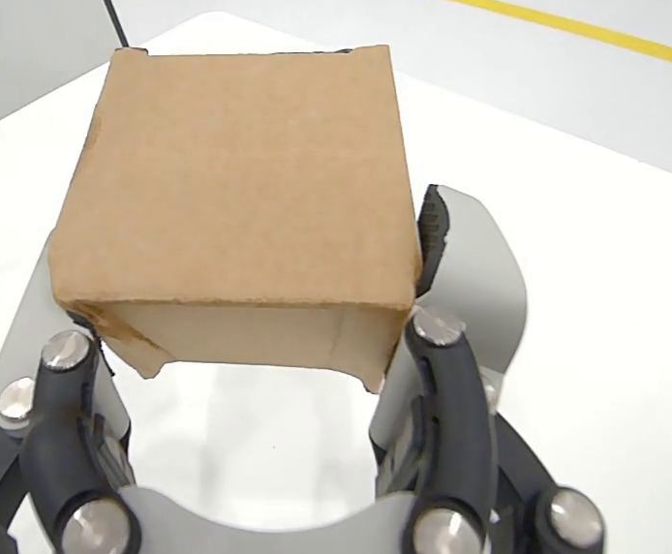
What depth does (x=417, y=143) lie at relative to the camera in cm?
44.0

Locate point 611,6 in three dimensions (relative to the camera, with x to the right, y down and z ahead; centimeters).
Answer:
(107.8, -104.8, 179.8)

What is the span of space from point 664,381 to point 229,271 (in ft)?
1.016

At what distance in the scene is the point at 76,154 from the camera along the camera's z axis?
0.470 m

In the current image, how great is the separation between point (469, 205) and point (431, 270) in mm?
19

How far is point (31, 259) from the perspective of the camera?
1.269 ft

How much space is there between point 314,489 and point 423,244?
21.9 cm

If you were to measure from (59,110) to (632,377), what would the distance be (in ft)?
2.042

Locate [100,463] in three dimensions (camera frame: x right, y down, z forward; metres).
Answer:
(-0.038, 0.030, 0.074)

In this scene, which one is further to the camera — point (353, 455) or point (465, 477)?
point (353, 455)

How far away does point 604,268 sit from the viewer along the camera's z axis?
1.151 feet

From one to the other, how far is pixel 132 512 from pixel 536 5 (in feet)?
7.409

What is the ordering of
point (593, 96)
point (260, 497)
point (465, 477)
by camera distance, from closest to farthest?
point (465, 477) < point (260, 497) < point (593, 96)

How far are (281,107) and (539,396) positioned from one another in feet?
0.850

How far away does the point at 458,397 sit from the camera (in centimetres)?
8.2

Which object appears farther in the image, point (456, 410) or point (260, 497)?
point (260, 497)

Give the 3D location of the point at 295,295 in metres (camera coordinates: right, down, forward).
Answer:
(-0.009, 0.004, 0.094)

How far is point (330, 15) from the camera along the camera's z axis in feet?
6.394

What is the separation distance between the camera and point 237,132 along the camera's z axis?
111 millimetres

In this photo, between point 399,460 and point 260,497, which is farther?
point 260,497

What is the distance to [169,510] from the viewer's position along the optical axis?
0.063 meters

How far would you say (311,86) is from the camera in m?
0.120

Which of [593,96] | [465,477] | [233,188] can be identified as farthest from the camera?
[593,96]
